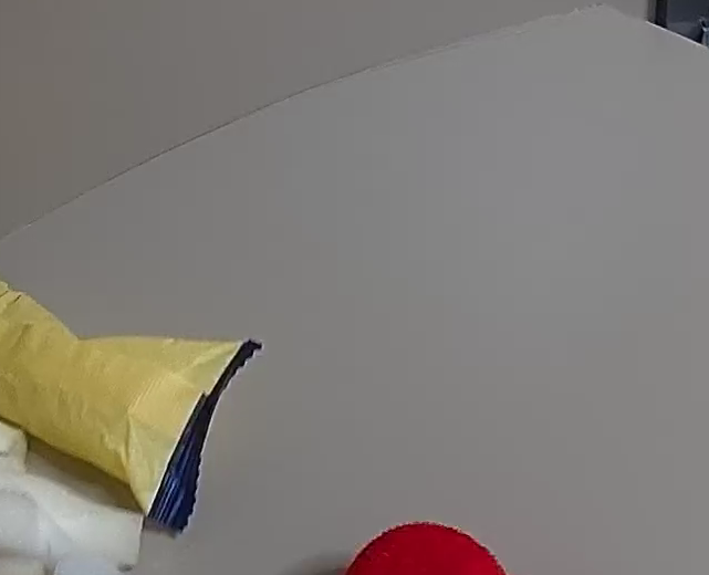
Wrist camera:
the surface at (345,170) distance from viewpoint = 24.7 centimetres.
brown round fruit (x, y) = No brown round fruit in this image.
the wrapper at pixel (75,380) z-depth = 15.7 centimetres.
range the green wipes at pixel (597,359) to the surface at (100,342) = No green wipes in this image.
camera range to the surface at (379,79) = 30.4 centimetres.
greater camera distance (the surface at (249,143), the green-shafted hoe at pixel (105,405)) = Green-shafted hoe not found.
